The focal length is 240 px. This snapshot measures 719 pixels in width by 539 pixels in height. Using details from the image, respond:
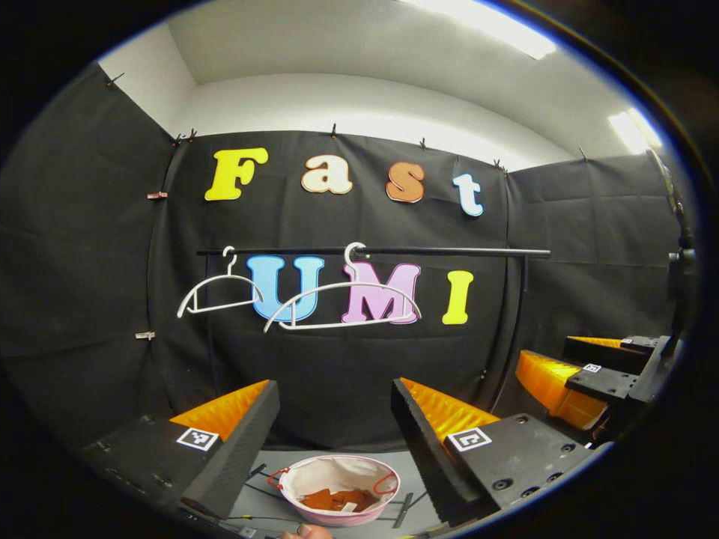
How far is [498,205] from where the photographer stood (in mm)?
1145

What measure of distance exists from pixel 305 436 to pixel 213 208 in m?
1.472

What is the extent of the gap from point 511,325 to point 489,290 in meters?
0.282

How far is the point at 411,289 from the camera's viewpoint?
107.2cm

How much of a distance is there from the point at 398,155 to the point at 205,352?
1512 millimetres

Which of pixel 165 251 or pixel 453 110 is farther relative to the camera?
pixel 453 110

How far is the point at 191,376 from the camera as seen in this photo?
900 millimetres

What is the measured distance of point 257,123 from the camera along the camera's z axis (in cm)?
106.4

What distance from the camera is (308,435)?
1004 mm

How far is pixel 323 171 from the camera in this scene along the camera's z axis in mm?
1091

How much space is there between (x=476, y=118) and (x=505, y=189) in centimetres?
73.0

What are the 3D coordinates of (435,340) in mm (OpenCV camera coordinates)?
(383, 396, 1097)

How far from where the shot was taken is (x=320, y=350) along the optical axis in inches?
40.14

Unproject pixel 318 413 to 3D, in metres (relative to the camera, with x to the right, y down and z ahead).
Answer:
(-0.191, 0.840, 1.009)

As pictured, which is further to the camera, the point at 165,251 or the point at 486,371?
the point at 486,371

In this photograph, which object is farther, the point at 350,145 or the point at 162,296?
the point at 350,145

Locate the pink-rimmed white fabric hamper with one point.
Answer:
(306, 479)

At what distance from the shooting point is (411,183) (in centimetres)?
111.8
